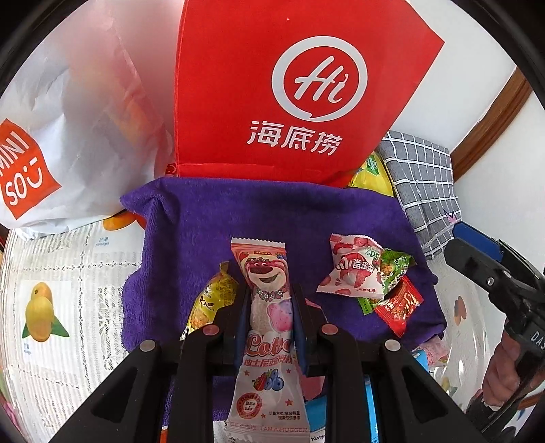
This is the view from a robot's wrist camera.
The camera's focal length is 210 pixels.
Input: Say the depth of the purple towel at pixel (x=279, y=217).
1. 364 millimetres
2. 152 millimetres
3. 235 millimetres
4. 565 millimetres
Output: 3
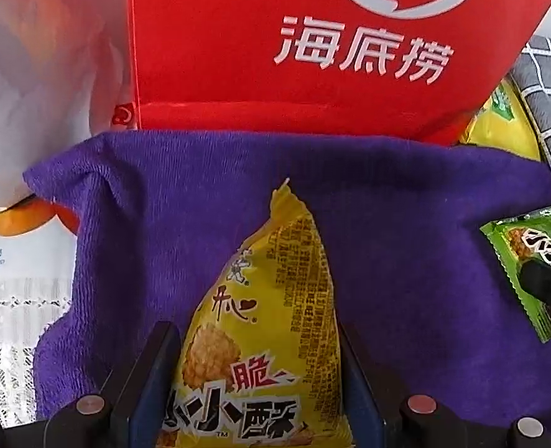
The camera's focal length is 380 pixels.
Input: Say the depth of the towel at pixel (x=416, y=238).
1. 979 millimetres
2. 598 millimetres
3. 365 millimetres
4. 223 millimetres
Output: 4
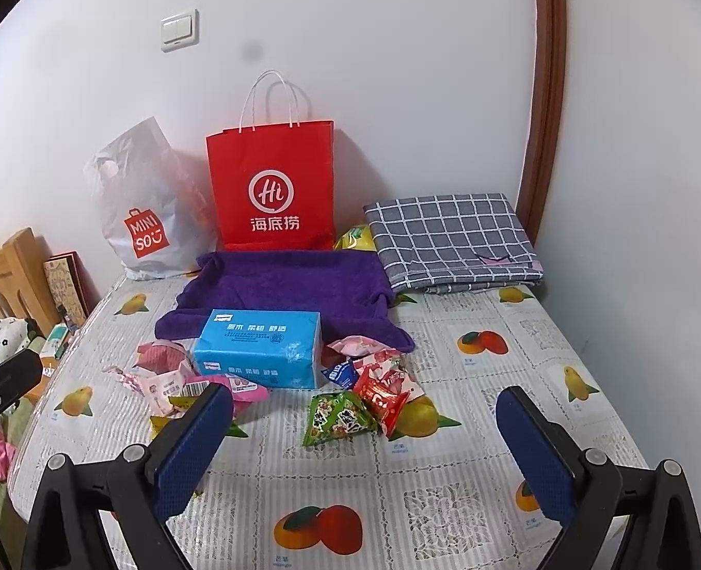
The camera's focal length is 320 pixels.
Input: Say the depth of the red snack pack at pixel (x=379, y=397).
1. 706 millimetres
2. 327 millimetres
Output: 2
